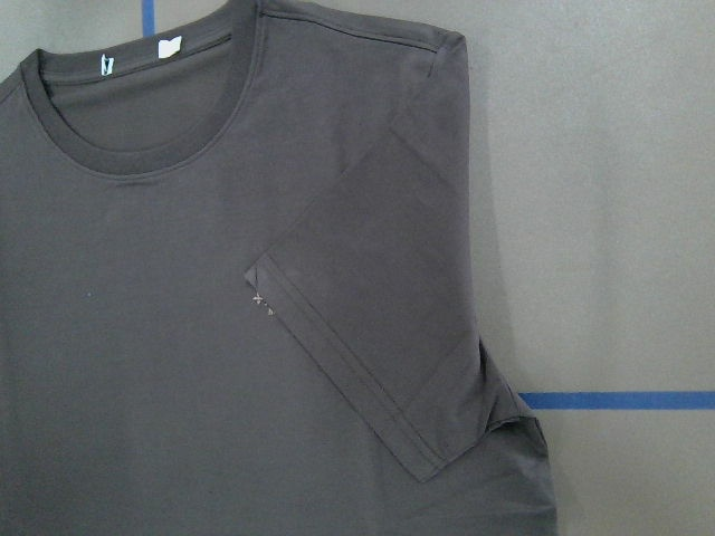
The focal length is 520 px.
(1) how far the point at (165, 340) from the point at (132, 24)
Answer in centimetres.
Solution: 23.2 centimeters.
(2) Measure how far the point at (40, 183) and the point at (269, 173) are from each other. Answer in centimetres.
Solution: 19.0 centimeters.
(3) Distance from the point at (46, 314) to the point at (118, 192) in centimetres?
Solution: 10.9 centimeters.
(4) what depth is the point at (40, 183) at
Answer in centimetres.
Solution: 39.4 centimeters.
